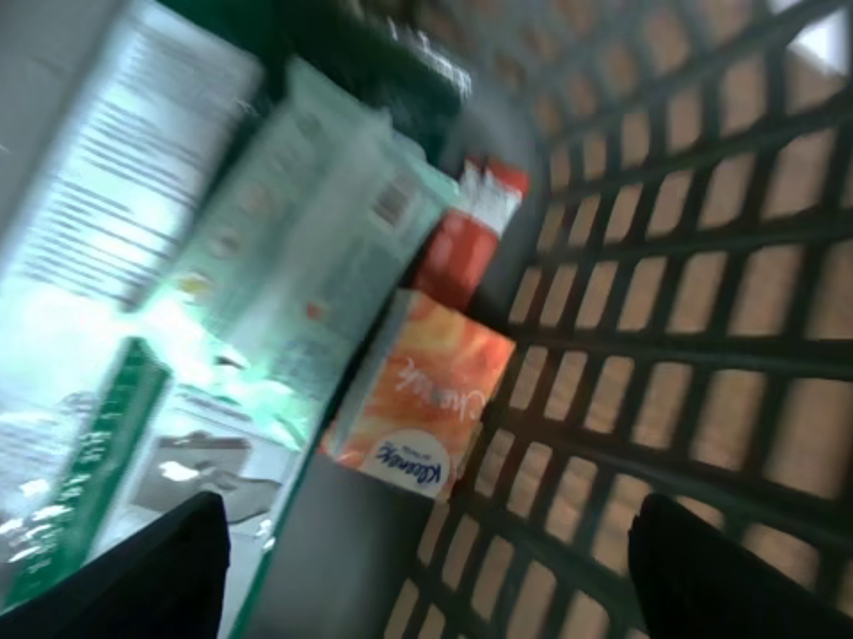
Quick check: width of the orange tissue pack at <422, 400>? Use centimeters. Best guess: 5.3 centimeters.
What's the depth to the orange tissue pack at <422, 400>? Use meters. 0.224 meters.
